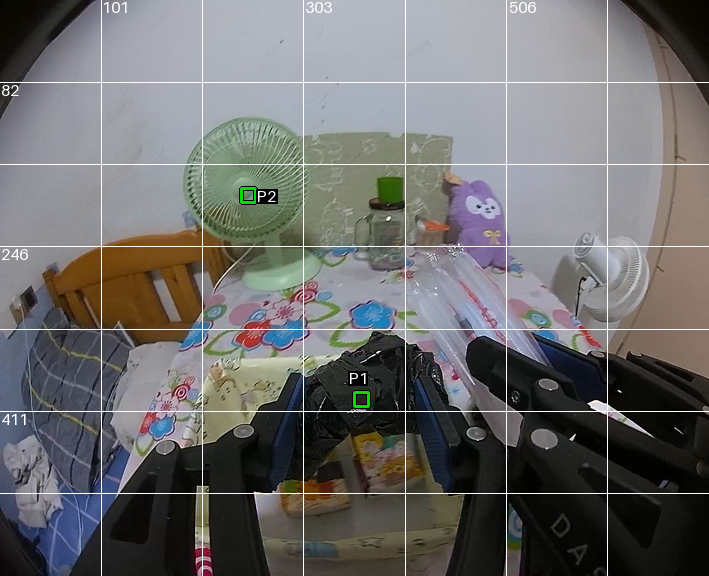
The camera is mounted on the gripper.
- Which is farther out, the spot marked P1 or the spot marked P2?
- In this photo, of the spot marked P1 and the spot marked P2, the more distant one is the spot marked P2.
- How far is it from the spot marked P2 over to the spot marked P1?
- The distance separating the spot marked P2 and the spot marked P1 is roughly 37.7 cm.
